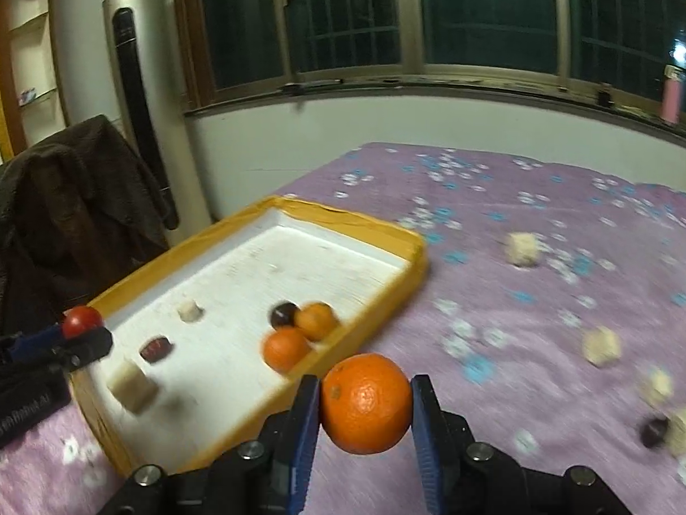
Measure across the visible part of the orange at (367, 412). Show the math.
Real size ≈ 3.3 cm
Edges: (367, 353), (367, 455)
Apparent size = 455 - 353 = 102 px
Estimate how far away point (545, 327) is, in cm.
26.3
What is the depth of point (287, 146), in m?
1.555
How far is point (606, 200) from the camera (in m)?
0.449
